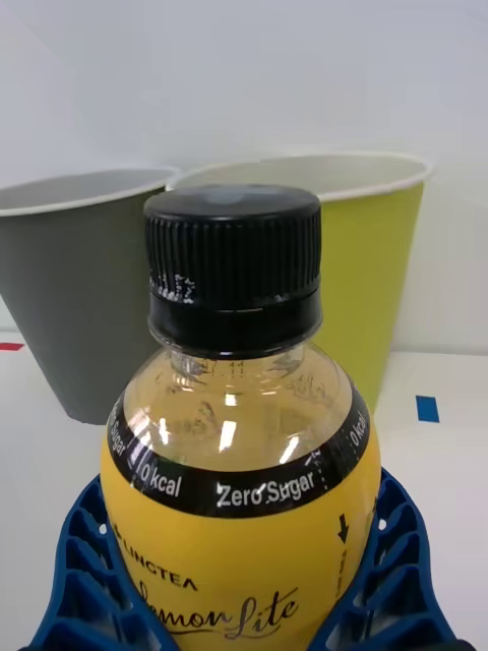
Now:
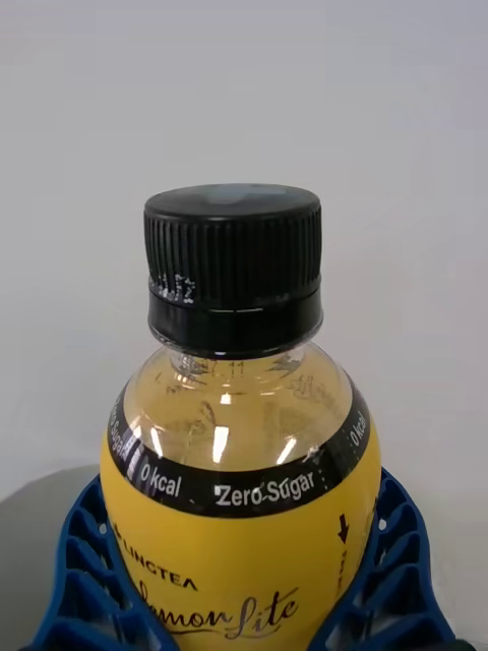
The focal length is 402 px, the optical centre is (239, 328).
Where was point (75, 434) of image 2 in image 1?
[99, 133]
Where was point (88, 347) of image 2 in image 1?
[122, 10]
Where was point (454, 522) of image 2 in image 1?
[440, 184]
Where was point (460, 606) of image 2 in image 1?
[436, 297]
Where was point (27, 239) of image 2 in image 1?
out of view
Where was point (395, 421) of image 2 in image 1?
[397, 63]
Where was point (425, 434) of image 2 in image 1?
[422, 76]
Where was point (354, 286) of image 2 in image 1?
out of view
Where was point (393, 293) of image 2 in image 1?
out of view
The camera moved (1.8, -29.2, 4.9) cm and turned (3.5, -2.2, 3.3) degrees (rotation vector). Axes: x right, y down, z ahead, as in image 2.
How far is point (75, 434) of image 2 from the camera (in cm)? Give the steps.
In image 1: (99, 133)
Lens distortion: small
Corrected for the turn = (99, 133) rotated by (-3.5, 2.2, -3.3) degrees = (110, 172)
Disparity in y = 172 - 434 = -262 px
Pixels from centre = 172 - 328 = -156 px
Depth = (focal length * move down - pixels from centre * move ahead) / disparity = (402 * (-29.2) - (-156) * 4.9) / (-262) = (-11738.4 - (-764.4)) / (-262) = -10974 / (-262) = 41.9 cm
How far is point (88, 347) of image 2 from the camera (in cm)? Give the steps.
In image 1: (122, 10)
Lens distortion: too large to triangulate
Estimated depth ~ 35.3 cm
